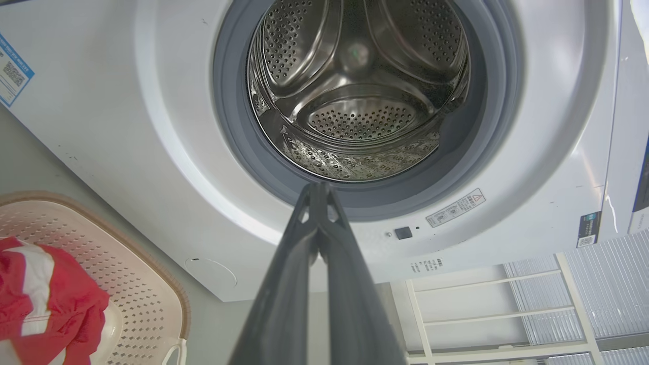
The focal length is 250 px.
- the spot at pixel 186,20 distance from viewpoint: 258 millimeters
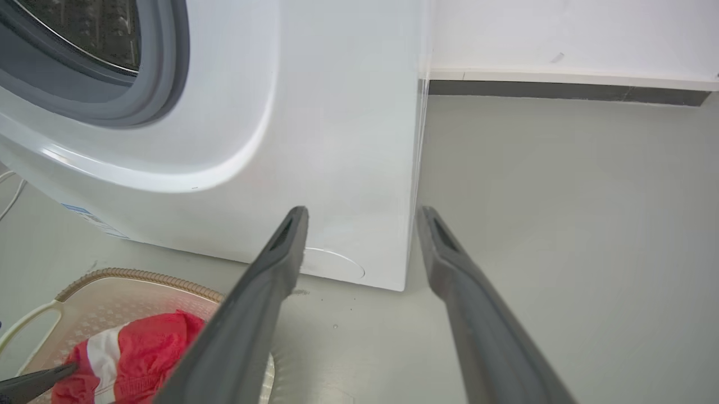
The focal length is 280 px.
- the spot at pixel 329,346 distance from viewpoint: 416 millimeters
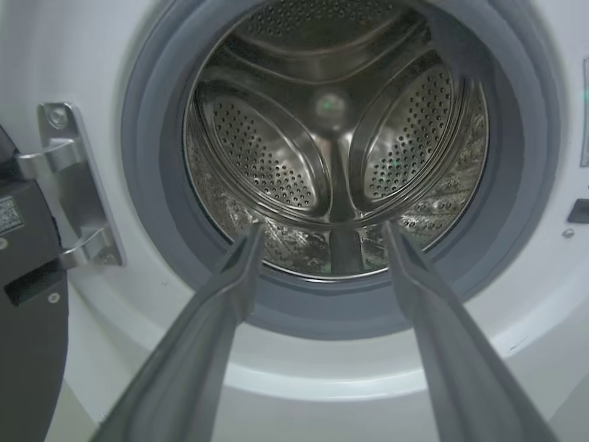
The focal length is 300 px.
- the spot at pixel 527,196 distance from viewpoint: 218 millimeters
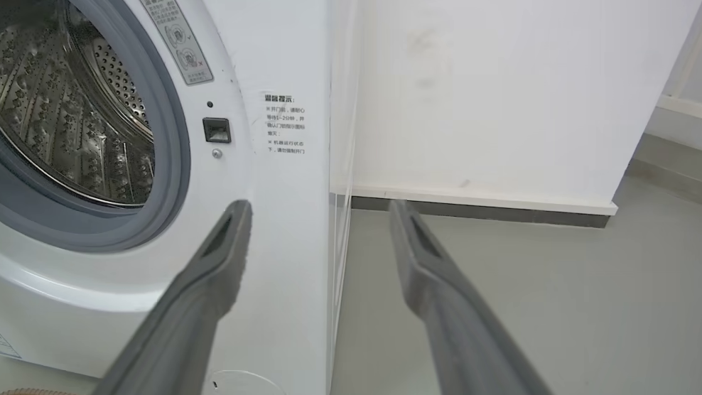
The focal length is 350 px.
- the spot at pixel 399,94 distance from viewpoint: 838 millimeters
